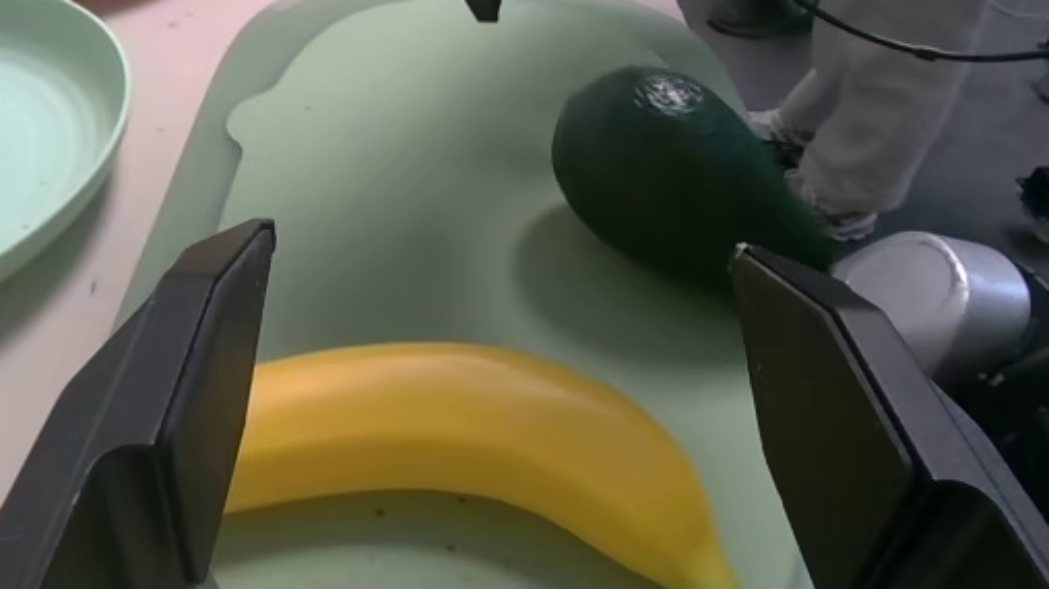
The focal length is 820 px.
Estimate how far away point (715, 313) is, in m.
0.262
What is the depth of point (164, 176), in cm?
30.6
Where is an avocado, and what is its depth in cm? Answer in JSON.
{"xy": [663, 172], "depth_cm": 25.4}
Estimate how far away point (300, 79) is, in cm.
35.2
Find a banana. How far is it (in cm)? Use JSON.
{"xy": [492, 422], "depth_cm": 19.9}
